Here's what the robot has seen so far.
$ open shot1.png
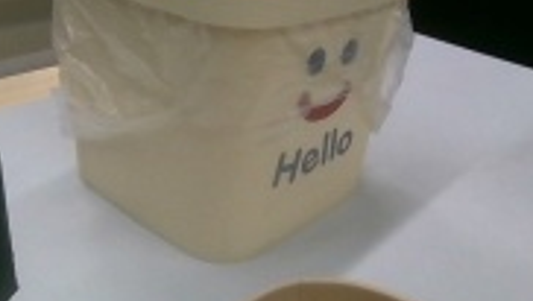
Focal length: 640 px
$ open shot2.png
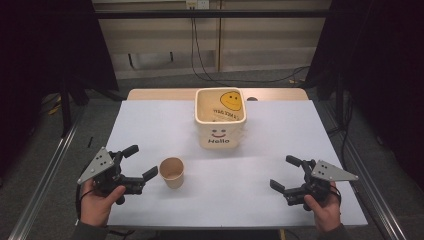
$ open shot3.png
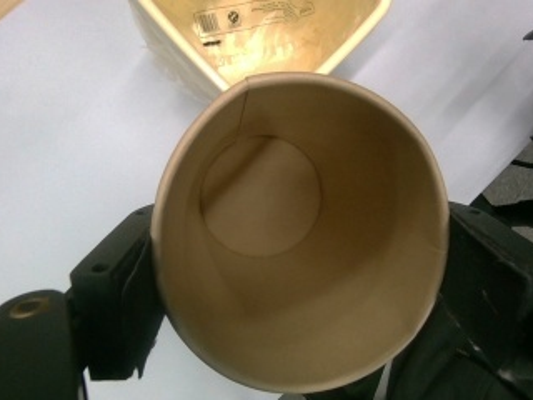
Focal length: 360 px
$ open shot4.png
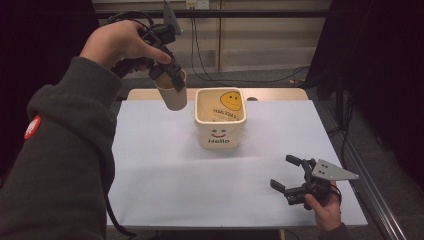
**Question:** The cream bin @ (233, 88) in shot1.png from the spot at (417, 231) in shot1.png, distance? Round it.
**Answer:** About 16 centimeters.

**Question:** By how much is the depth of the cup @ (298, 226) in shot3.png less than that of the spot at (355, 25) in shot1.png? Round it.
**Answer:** 16 centimeters.

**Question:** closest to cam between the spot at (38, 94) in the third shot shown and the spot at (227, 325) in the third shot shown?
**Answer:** The spot at (227, 325) in the third shot shown.

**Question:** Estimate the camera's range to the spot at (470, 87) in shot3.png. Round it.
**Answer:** About 45 centimeters.

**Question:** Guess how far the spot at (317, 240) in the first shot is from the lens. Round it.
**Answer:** About 36 centimeters.

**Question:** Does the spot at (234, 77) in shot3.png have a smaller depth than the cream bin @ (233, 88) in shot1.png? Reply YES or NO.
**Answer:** NO.

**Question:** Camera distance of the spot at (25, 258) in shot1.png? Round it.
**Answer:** About 32 centimeters.

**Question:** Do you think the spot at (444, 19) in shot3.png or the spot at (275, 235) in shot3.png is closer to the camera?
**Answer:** The spot at (275, 235) in shot3.png.

